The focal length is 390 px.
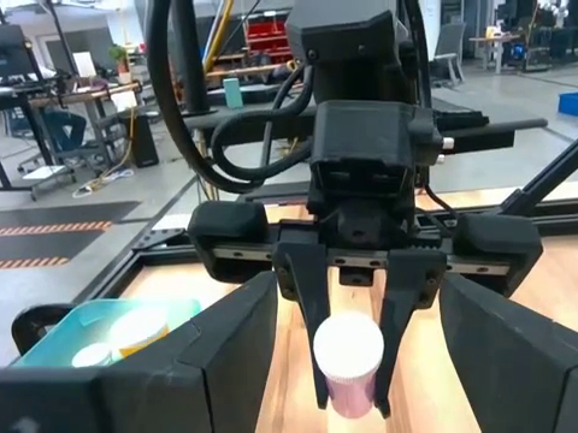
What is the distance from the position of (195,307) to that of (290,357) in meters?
0.10

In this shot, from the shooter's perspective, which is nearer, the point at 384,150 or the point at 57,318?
the point at 384,150

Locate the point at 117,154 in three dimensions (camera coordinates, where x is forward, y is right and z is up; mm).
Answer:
(4270, -1791, 652)

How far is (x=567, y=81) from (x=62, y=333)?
226.78 inches

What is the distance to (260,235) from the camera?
0.738 ft

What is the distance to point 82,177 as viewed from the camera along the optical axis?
4.17 metres

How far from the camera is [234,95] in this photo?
2.938 feet

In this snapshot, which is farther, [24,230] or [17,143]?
[17,143]

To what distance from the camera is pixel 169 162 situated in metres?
4.34

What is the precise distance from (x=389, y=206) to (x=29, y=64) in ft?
14.29

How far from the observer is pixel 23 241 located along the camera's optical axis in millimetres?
2890

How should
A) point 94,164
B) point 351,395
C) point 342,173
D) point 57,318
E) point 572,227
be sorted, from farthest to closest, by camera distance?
point 94,164 → point 572,227 → point 57,318 → point 342,173 → point 351,395

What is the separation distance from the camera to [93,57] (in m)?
4.15

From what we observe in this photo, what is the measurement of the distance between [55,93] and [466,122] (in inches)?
158.11

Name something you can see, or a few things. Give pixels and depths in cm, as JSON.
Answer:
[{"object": "gripped bottle", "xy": [348, 359], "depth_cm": 14.0}]

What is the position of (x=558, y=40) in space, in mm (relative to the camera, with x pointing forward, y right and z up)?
(4624, 3407, 2239)

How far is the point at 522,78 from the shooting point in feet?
16.25

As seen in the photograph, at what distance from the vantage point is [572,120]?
3601mm
